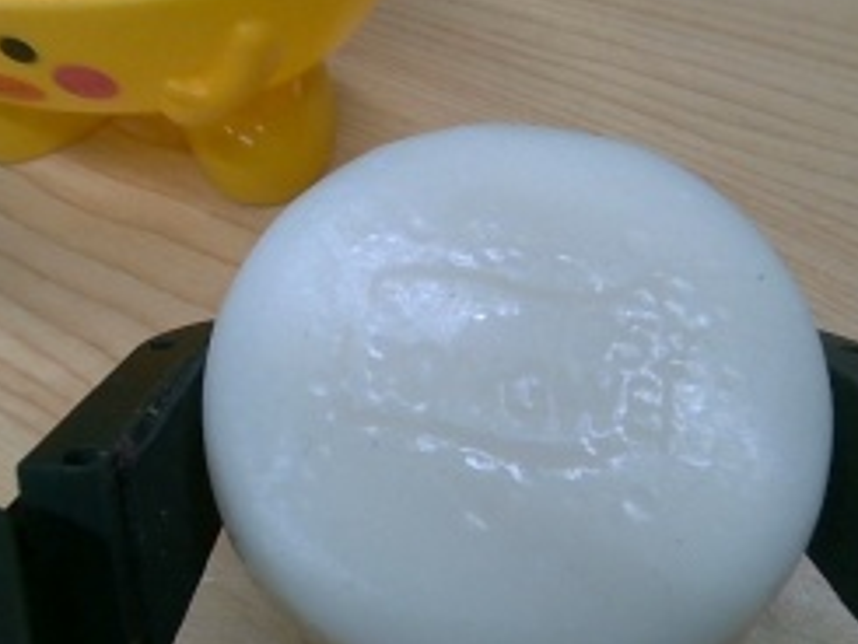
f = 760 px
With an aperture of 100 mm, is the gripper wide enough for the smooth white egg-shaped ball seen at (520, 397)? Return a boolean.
True
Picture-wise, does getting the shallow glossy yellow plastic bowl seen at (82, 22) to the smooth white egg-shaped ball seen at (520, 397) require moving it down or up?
down
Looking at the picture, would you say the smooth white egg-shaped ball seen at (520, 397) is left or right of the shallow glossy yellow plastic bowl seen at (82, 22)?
right
